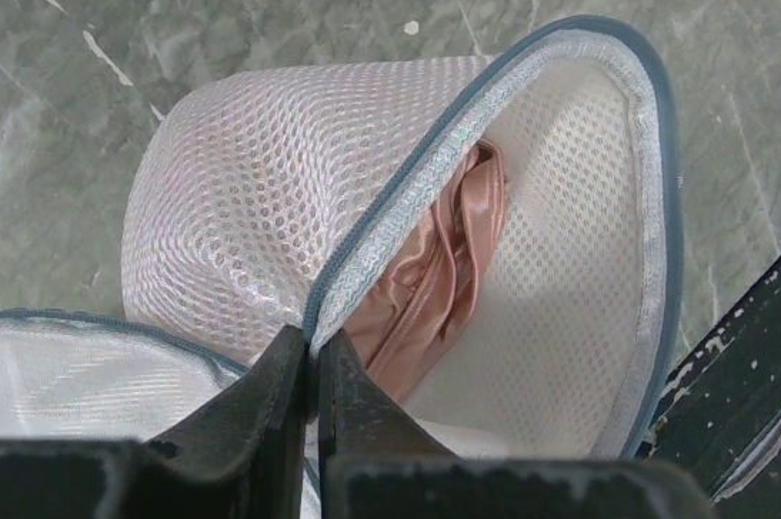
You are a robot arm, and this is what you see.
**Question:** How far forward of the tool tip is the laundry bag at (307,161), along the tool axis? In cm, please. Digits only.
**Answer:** 4.3

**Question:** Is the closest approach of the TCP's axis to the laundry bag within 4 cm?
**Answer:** yes

